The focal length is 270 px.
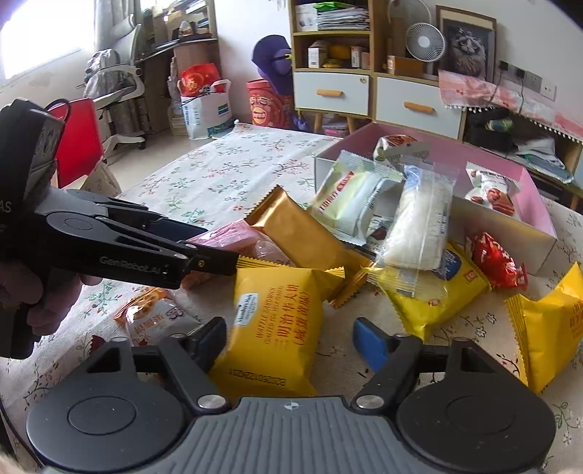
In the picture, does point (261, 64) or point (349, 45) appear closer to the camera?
point (349, 45)

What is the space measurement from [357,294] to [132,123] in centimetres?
238.1

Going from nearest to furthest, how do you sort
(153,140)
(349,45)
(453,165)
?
(453,165) → (349,45) → (153,140)

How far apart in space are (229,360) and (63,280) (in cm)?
11.4

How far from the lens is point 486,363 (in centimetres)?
6.5

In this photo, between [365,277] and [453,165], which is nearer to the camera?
[365,277]

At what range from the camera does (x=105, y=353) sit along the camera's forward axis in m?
0.07

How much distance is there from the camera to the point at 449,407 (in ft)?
0.16

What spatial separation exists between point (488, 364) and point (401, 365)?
3.1 centimetres

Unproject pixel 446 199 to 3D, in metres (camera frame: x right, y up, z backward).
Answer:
(0.112, 0.042, -0.171)

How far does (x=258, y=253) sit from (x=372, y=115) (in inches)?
41.96

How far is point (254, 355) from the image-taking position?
0.10 m

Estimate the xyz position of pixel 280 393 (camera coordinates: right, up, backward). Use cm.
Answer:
(-0.5, -5.3, -9.7)

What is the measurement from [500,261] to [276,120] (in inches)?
55.99

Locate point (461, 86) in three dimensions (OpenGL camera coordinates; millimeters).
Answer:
(638, 646, -721)

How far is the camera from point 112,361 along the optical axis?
7.1 cm

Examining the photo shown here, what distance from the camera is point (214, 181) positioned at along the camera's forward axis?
34.8cm

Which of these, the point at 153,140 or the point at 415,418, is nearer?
the point at 415,418

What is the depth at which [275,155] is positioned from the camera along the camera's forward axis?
1.326 feet

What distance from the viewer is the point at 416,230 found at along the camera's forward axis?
0.534 feet

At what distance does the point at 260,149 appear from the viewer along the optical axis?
1.406 feet

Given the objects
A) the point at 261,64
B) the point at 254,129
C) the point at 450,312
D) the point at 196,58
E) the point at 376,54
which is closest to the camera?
the point at 450,312
